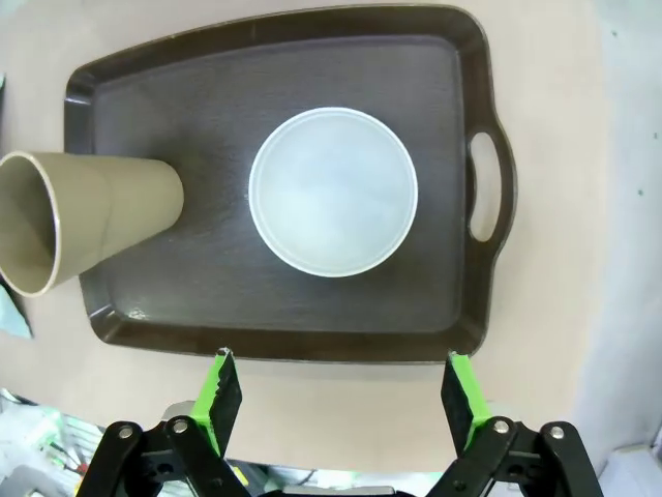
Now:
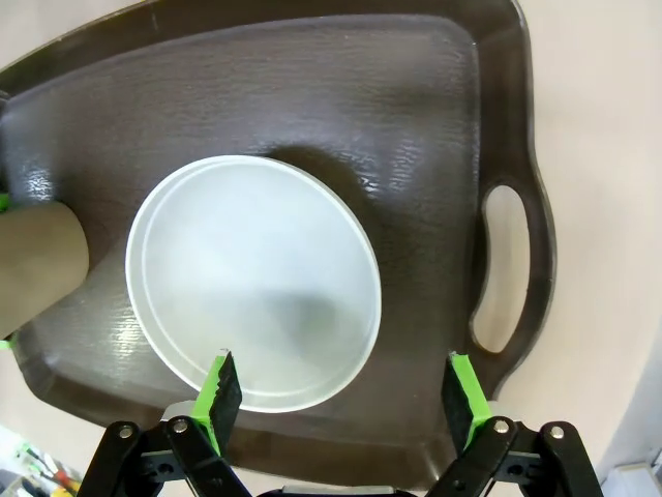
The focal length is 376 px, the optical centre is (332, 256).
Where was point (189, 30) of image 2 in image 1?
[276, 40]
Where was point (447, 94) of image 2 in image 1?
[442, 82]
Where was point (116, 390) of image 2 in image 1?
[186, 321]
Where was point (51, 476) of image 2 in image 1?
[74, 468]
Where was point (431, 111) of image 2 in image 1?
[433, 92]
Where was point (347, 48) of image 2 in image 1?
[380, 55]
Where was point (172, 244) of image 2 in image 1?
[272, 171]
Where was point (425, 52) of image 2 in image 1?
[427, 57]
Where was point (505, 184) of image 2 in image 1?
[481, 131]
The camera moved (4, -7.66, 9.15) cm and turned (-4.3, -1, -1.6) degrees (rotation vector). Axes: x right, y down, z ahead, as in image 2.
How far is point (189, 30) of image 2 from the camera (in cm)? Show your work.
Match in image 1: (276, 40)
Lens distortion: too large to triangulate
Depth: about 16.4 cm
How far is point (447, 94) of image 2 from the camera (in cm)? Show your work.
Match in image 1: (442, 82)
Lens distortion: too large to triangulate
Depth: about 16.1 cm
